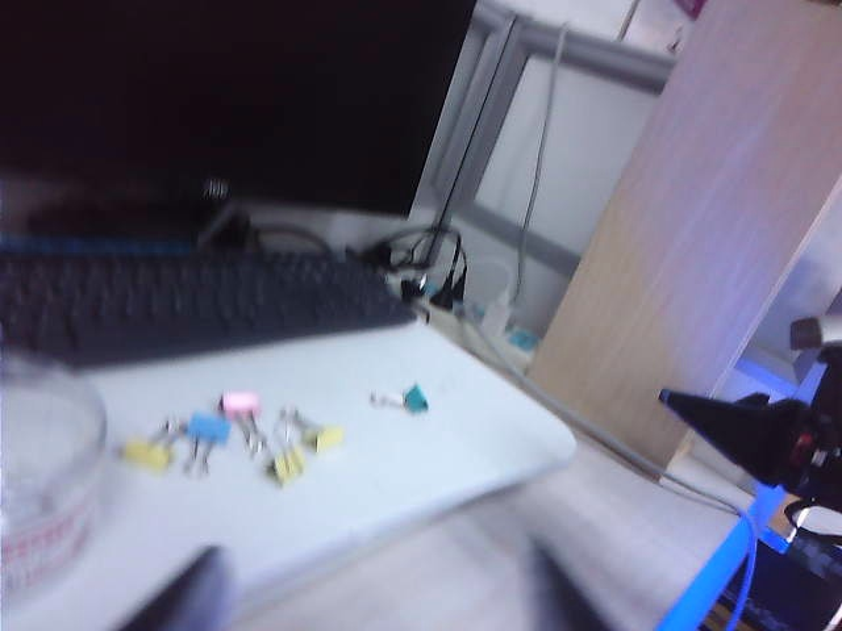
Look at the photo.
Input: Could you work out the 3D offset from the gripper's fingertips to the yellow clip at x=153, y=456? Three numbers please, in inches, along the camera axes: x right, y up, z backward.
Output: -6.2, -1.8, -10.3
